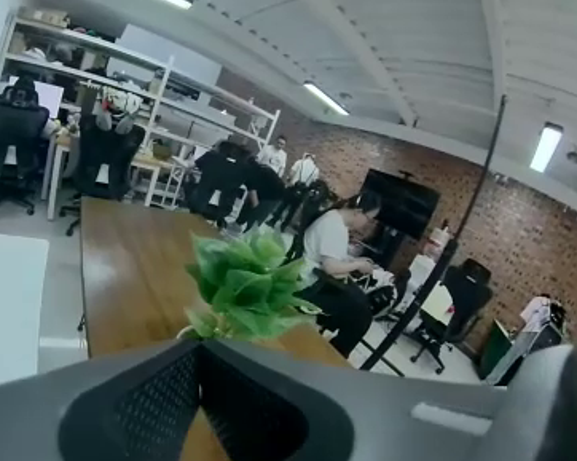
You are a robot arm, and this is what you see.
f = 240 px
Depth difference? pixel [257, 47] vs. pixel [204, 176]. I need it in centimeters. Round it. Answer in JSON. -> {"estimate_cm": 102}
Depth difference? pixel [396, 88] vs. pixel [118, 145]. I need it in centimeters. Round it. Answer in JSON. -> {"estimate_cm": 219}
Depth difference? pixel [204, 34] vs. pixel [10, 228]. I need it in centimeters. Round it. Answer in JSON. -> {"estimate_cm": 190}
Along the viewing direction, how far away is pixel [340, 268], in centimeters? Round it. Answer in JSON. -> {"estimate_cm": 169}
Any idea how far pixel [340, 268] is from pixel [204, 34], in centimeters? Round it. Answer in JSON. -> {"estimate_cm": 384}
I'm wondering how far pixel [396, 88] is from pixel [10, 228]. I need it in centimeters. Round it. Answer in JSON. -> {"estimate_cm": 520}
